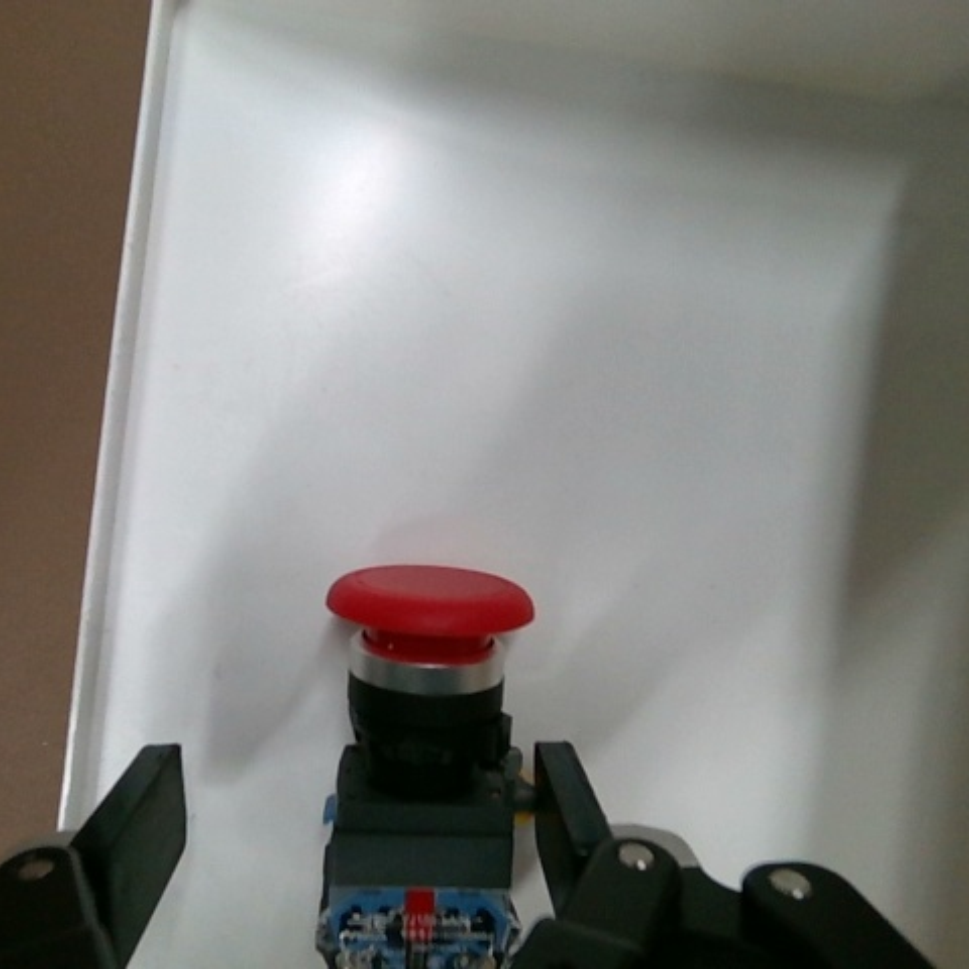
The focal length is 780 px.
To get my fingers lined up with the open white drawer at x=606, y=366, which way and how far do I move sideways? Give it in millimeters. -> That's 53 mm right.
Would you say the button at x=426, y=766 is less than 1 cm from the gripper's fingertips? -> No
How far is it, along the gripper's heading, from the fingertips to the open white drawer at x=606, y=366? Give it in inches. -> Close to 0.4 in.
